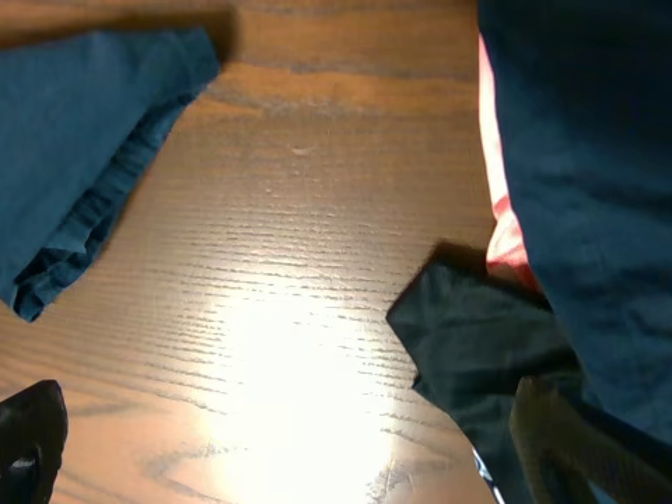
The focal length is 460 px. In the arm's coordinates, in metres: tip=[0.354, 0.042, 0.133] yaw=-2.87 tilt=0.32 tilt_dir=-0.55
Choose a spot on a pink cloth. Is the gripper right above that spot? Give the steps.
Pink cloth: at (506, 254)
Going straight down, the gripper lands at: (350, 265)
Offset right in the picture: about 0.072 m
Offset up in the picture: about 0.011 m
Picture right, in the arm's axes = (cos(yaw), sin(yaw)) = (cos(-2.87), sin(-2.87)) = (-0.963, -0.268)
Picture up, in the arm's axes = (-sin(yaw), cos(yaw)) = (0.268, -0.963)
Move = offset right * picture right + offset up * picture up = 0.072 * (-0.963, -0.268) + 0.011 * (0.268, -0.963) = (-0.066, -0.030) m
Goal = tip + move = (0.354, 0.042) + (-0.066, -0.030) = (0.288, 0.012) m
Length of the move = sqrt((-0.066)^2 + (-0.030)^2) = 0.072 m
Lined up (within 0.02 m)? 0.072 >= 0.02, so no
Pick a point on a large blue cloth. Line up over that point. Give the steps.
Large blue cloth: at (2, 142)
Going straight down, the gripper lands at: (350, 265)
Offset right in the picture: about -0.173 m
Offset up in the picture: about 0.062 m
Picture right, in the arm's axes = (cos(yaw), sin(yaw)) = (cos(-2.87), sin(-2.87)) = (-0.963, -0.268)
Picture up, in the arm's axes = (-sin(yaw), cos(yaw)) = (0.268, -0.963)
Move = offset right * picture right + offset up * picture up = -0.173 * (-0.963, -0.268) + 0.062 * (0.268, -0.963) = (0.183, -0.013) m
Goal = tip + move = (0.354, 0.042) + (0.183, -0.013) = (0.537, 0.029) m
Length of the move = sqrt(0.183^2 + (-0.013)^2) = 0.183 m
Lined up before moving (within 0.02 m)? 0.183 >= 0.02, so no
